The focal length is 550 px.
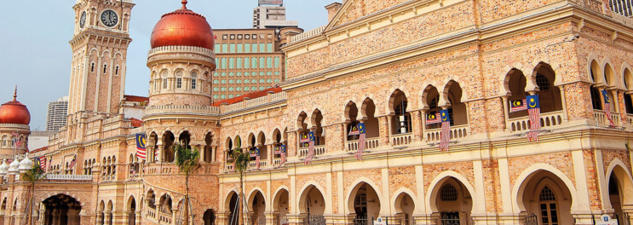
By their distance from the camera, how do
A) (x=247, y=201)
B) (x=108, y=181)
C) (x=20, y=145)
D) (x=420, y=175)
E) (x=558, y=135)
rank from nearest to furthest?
1. (x=558, y=135)
2. (x=420, y=175)
3. (x=247, y=201)
4. (x=108, y=181)
5. (x=20, y=145)

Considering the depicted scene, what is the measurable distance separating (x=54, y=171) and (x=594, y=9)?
5114cm

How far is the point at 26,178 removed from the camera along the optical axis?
140 feet

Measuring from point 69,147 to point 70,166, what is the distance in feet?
6.73

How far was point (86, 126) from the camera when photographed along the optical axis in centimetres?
5003

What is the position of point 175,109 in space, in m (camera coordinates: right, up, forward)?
(-9.43, 0.20, 35.91)

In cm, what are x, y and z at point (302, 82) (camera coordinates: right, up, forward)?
(-70, 152, 2750)

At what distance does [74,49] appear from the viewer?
5680 centimetres

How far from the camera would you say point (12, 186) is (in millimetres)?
44165

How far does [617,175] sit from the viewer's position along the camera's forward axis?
1920 centimetres

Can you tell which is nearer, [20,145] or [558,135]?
[558,135]

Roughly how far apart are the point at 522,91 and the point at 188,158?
18733 millimetres

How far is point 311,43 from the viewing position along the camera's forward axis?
28323 mm

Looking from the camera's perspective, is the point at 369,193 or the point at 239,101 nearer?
the point at 369,193

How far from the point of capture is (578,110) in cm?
1810

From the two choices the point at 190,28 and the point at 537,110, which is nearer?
the point at 537,110

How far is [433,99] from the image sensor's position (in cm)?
2407

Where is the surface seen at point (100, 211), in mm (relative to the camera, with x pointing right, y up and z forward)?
(-18096, -8302, 44752)

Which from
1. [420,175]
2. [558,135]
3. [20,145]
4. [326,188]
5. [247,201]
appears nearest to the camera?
[558,135]

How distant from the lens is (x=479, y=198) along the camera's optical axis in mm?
19645

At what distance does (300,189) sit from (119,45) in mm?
36956

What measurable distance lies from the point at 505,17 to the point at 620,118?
5.30 meters

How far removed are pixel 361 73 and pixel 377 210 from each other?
688cm
